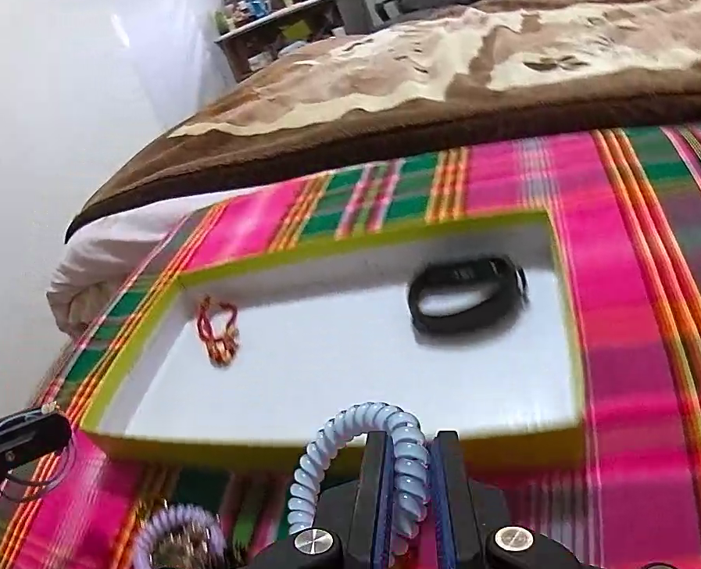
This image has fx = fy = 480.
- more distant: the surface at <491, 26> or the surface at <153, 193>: the surface at <491, 26>
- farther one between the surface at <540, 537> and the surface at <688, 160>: the surface at <688, 160>
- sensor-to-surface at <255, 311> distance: 33.7cm
